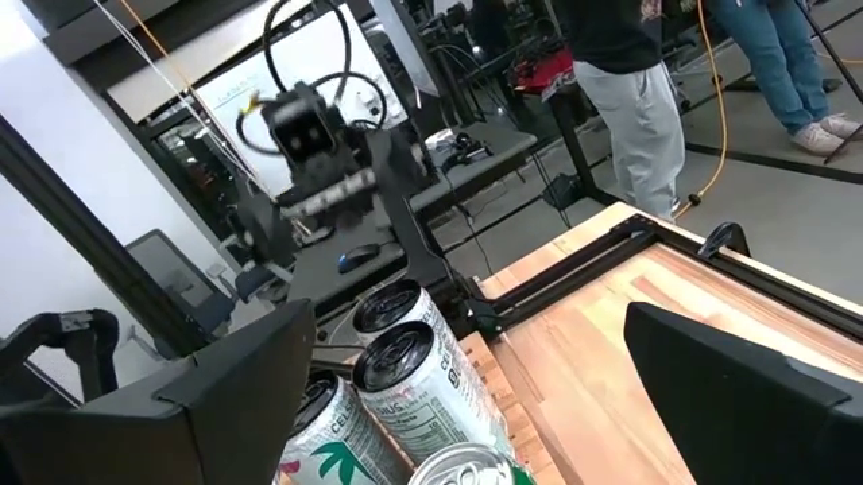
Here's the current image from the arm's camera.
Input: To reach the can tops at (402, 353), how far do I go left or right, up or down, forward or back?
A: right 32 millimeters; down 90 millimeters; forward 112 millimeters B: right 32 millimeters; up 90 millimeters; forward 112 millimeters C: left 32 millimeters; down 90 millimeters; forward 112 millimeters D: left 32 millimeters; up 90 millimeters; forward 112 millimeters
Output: C
